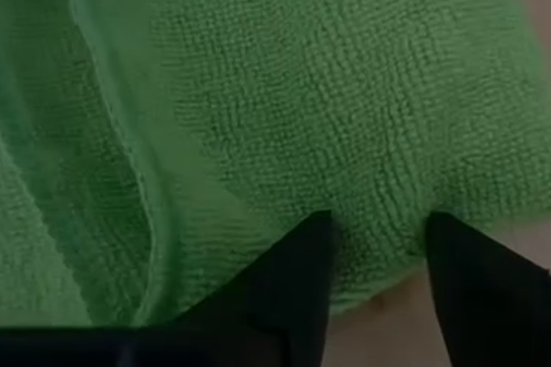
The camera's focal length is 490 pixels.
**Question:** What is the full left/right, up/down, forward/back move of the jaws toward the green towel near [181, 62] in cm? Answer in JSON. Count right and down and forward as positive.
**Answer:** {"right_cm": -4.9, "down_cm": -3.7, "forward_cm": 2.0}

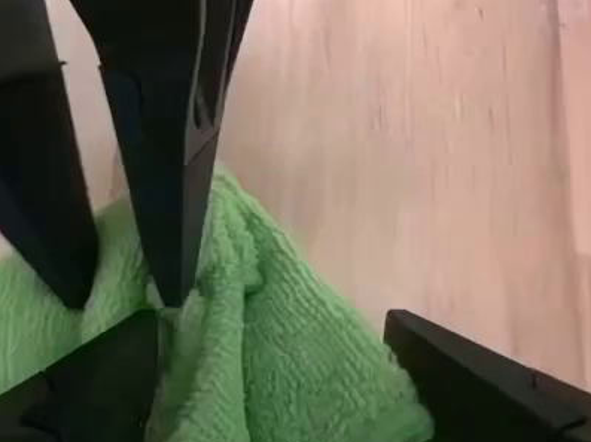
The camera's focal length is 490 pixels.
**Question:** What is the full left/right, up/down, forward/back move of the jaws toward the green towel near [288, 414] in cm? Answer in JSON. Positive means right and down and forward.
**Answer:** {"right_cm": 0.0, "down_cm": 1.1, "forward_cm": -1.6}

